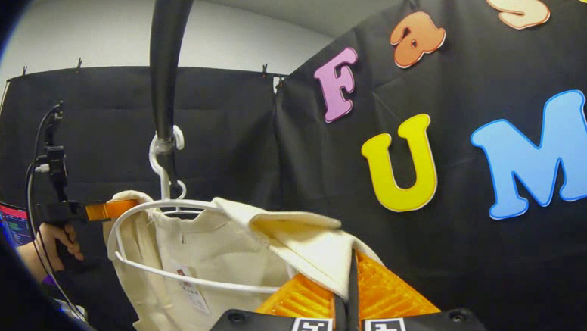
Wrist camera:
- sensor-to-spot at pixel (406, 227) distance: 68.3 cm.
- the spot at pixel (408, 69) range from camera: 67.9 cm.
- distance the spot at pixel (417, 153) to the spot at pixel (148, 135): 141.6 cm.
- lens-to-spot at pixel (148, 135) distance: 127.9 cm.
- the spot at pixel (202, 114) z-depth: 121.8 cm.
- distance the spot at pixel (202, 114) to the spot at pixel (203, 69): 31.1 cm.
- spatial distance the spot at pixel (372, 148) to the spot at pixel (408, 69): 33.9 cm.
- camera-nearest of the spot at pixel (417, 153) and the spot at pixel (203, 69): The spot at pixel (417, 153).
